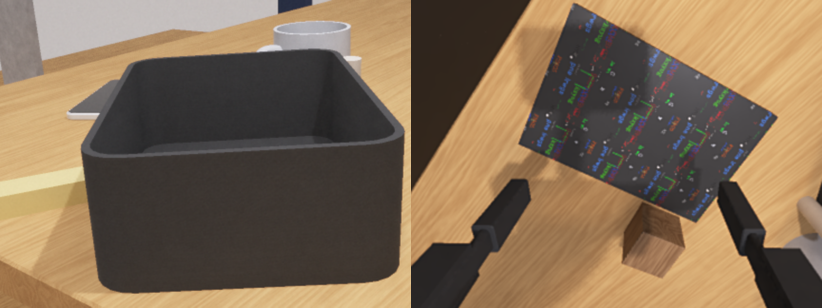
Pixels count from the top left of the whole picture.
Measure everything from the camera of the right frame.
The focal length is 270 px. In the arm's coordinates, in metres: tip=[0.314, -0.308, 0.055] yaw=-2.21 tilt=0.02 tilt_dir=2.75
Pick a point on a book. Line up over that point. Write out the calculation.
Book: pixel (639, 118)
Where the gripper would land: (629, 129)
Error right in the picture ≈ 0.009 m
Error up in the picture ≈ 0.011 m
Picture right, in the arm's axes = (cos(yaw), sin(yaw)) = (cos(-2.21), sin(-2.21)) = (-0.597, -0.803)
Picture up, in the arm's axes = (-sin(yaw), cos(yaw)) = (0.803, -0.597)
Move = error right × picture right + error up × picture up = 0.009 × (-0.597, -0.803) + 0.011 × (0.803, -0.597) = (0.003, -0.014) m
Goal = tip + move = (0.314, -0.308) + (0.003, -0.014) = (0.317, -0.322) m
Length of the move = √(0.003² + (-0.014)²) = 0.014 m
Lined up already (within 0.02 m)? 0.014 < 0.02, so yes
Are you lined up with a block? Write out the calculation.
Block: pixel (652, 241)
Where the gripper would land: (629, 129)
Error right in the picture ≈ 0.022 m
Error up in the picture ≈ -0.100 m
Picture right, in the arm's axes = (cos(yaw), sin(yaw)) = (cos(-2.21), sin(-2.21)) = (-0.597, -0.803)
Picture up, in the arm's axes = (-sin(yaw), cos(yaw)) = (0.803, -0.597)
Move = error right × picture right + error up × picture up = 0.022 × (-0.597, -0.803) + (-0.100) × (0.803, -0.597) = (-0.093, 0.042) m
Goal = tip + move = (0.314, -0.308) + (-0.093, 0.042) = (0.221, -0.266) m
Length of the move = √((-0.093)² + 0.042²) = 0.102 m
Lined up (within 0.02 m)? 0.102 ≥ 0.02, so no
